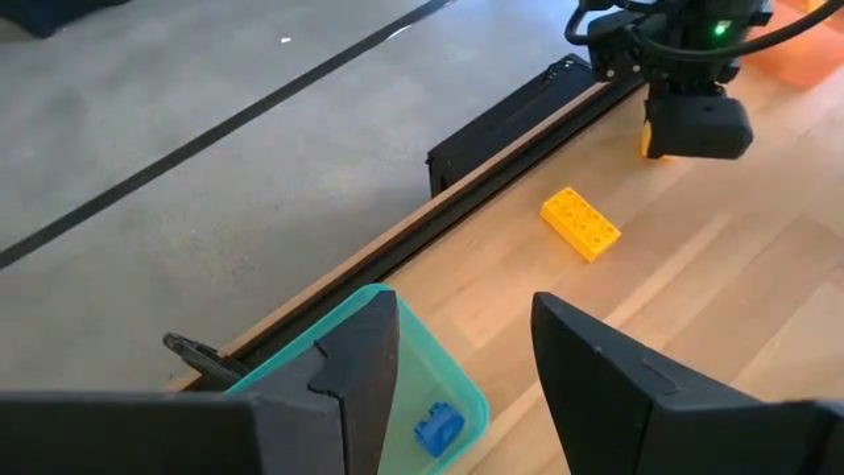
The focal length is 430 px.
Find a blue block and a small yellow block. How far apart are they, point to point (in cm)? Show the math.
Blue block: pixel (438, 430), depth ≈ 27.1 cm
Small yellow block: pixel (590, 232), depth ≈ 37.4 cm
Gap in the image plane ≈ 18.7 cm
Depth gap = 37.4 - 27.1 = 10.3 cm
Total distance = √(gap in the image plane² + depth gap²) = √(18.7² + 10.3²) = 21.3 cm
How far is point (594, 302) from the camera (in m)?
0.362
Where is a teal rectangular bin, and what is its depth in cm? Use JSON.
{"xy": [431, 381], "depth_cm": 33.5}
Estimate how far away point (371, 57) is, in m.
1.730
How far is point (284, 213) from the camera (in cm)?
137.4
